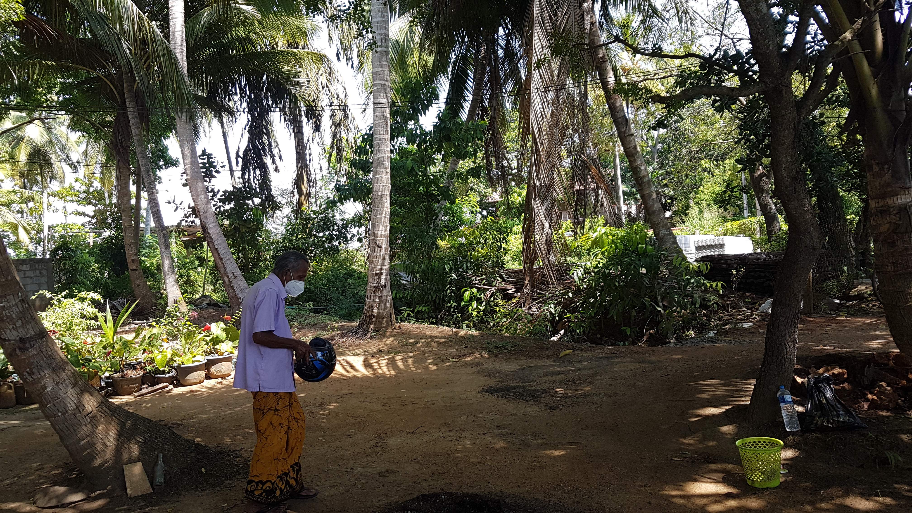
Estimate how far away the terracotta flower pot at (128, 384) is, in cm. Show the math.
Edge pixels: (111, 377), (142, 375)
Physical span ~ 36.0 cm
Span in pixels = sqrt((142 - 111)**2 + (377 - 375)**2) = 31 px
Focal length ~ 580 px
Distance = focal length * physical span / span in pixels = 580 * 36.0 / 31 = 673.5 cm
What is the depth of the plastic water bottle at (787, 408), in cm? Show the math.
Edge pixels: (782, 385), (793, 431)
Physical span ~ 33.9 cm
Span in pixels = sqrt((793 - 782)**2 + (431 - 385)**2) = 47 px
Distance = focal length * physical span / span in pixels = 580 * 33.9 / 47 = 418.3 cm
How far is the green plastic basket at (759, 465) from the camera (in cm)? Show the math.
Edge pixels: (759, 436), (759, 487)
Physical span ~ 31.4 cm
Span in pixels = 487 - 436 = 51 px
Distance = focal length * physical span / span in pixels = 580 * 31.4 / 51 = 357.1 cm
